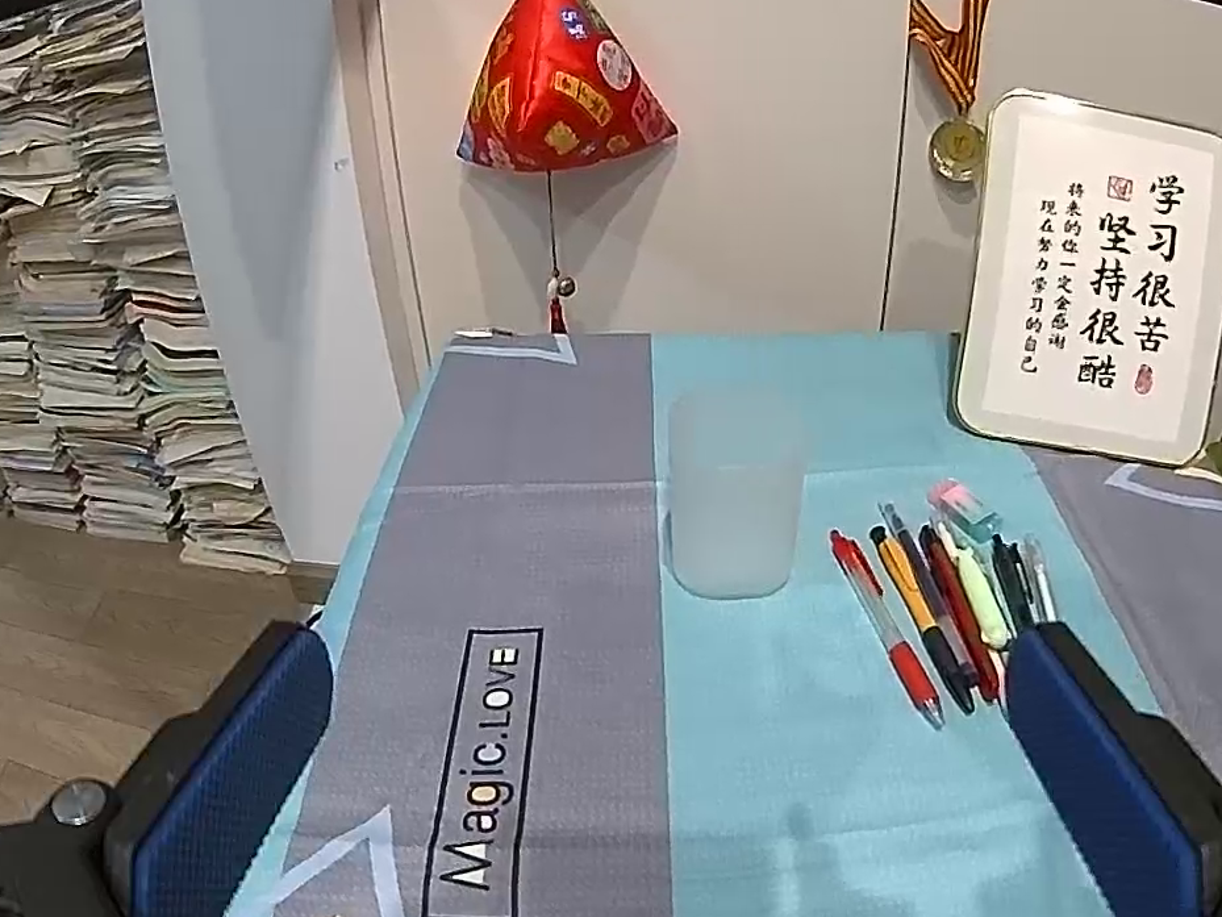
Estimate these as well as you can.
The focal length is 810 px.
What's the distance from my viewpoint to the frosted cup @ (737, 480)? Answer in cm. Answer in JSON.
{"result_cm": 37.2}

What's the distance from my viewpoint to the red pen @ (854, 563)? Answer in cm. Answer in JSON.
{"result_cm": 43.3}

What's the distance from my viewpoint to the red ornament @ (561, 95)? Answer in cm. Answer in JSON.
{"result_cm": 60.9}

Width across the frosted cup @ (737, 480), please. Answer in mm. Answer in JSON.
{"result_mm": 64}

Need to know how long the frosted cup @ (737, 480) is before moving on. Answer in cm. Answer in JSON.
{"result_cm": 11.0}

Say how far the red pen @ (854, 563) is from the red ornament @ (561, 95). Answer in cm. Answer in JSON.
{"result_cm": 42.3}

